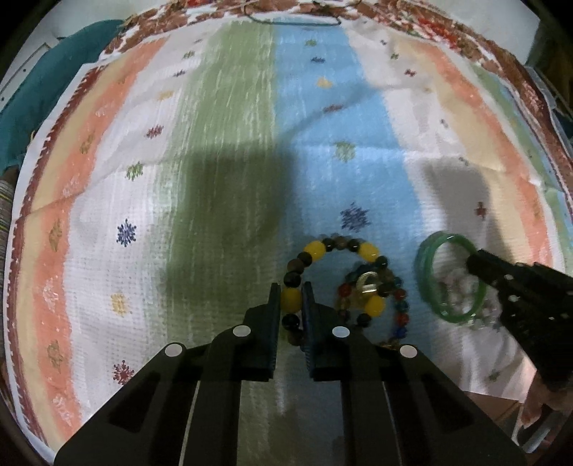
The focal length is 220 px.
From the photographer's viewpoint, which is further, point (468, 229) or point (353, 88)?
point (353, 88)

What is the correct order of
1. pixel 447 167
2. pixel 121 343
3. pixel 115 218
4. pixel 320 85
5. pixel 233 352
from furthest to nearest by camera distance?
pixel 320 85 → pixel 447 167 → pixel 115 218 → pixel 121 343 → pixel 233 352

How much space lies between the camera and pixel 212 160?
169 millimetres

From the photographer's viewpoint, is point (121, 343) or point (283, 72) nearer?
point (121, 343)

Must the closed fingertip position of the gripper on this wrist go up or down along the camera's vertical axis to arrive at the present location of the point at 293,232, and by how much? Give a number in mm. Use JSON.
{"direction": "up", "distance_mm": 37}

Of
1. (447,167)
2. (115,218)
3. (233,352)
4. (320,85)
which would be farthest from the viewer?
(320,85)

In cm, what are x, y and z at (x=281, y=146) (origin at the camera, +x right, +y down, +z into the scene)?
(-0.7, -7.6, 17.4)

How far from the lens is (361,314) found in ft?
0.431

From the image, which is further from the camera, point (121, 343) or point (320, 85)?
point (320, 85)

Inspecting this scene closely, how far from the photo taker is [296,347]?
0.129 metres

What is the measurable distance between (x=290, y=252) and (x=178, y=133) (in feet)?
0.519

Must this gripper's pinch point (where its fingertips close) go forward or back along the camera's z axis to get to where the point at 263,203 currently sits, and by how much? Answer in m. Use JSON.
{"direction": "forward", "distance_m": 0.029}

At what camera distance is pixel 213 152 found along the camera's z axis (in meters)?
0.171

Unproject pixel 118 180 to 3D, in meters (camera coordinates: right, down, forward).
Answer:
(-0.165, -0.054, 0.159)

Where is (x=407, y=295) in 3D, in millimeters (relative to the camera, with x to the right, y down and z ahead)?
(86, 43, 141)

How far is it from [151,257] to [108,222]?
6.5cm

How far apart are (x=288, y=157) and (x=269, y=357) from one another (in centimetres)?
14.8

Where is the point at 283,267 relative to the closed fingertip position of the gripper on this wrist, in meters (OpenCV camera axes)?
(-0.004, -0.014, 0.015)

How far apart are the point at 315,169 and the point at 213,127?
0.106 m

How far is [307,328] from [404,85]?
30.6 centimetres

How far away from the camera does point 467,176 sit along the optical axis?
0.170 metres

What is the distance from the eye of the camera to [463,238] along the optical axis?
0.475 ft

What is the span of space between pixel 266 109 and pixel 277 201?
102 mm

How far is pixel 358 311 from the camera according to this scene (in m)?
0.138

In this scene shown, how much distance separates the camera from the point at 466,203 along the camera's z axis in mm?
161

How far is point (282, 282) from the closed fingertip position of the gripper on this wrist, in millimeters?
14

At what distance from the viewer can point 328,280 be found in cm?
14.5
